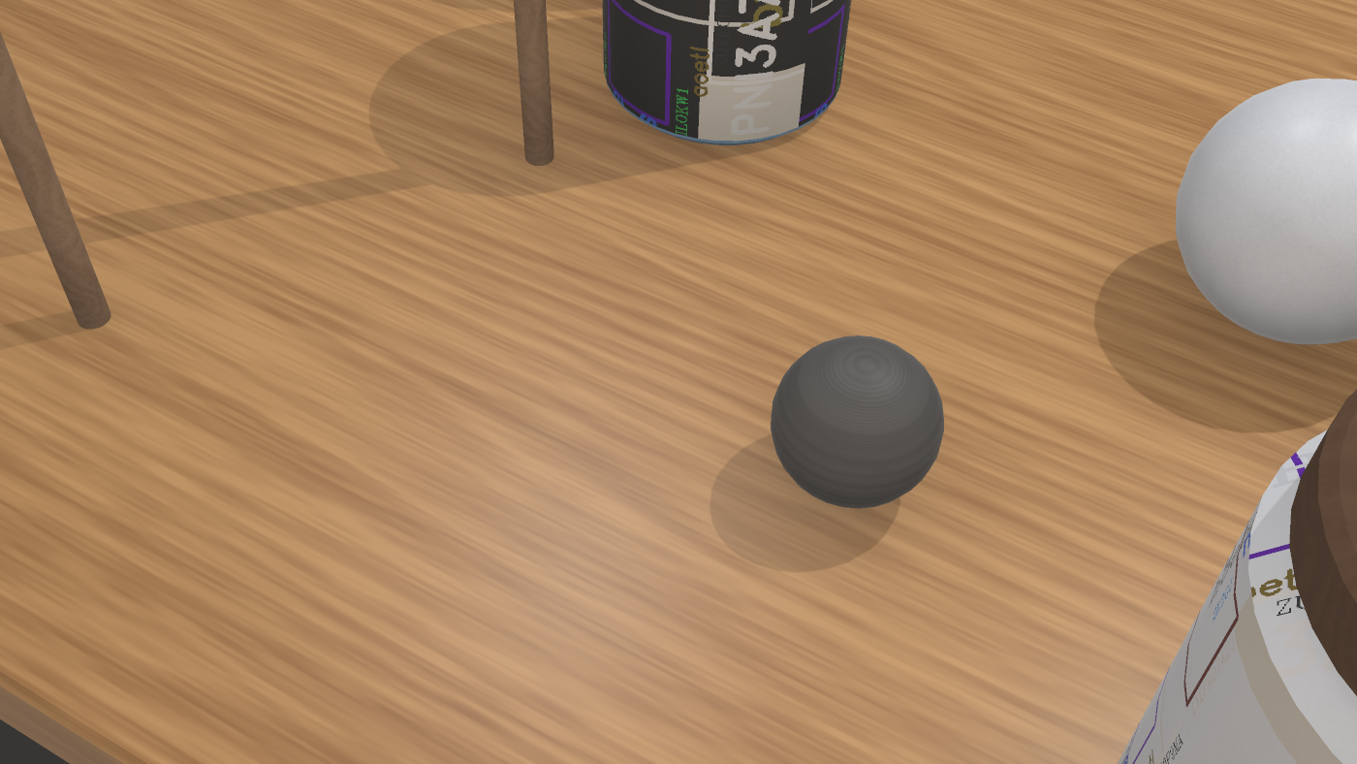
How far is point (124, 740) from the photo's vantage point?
0.30 m

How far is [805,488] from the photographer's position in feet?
1.07

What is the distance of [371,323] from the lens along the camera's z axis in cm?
37.7

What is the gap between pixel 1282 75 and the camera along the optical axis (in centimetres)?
45.8

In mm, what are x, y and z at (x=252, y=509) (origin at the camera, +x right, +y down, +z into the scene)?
(-100, 30, 336)

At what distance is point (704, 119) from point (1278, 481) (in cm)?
23.9

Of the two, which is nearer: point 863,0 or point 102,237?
point 102,237

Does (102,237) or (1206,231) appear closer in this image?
(1206,231)

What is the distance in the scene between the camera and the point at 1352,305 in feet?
1.12

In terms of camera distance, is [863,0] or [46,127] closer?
[46,127]

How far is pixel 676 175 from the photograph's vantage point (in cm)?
41.9

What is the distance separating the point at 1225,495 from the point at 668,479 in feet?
0.44

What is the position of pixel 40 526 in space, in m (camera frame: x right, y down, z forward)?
(-0.148, 0.033, 0.332)

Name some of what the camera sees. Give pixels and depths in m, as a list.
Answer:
- ball (857, 422): 0.312 m

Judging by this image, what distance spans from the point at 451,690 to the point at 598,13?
25.1 centimetres

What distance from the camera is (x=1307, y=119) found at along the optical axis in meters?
0.34

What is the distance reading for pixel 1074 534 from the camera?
1.104ft
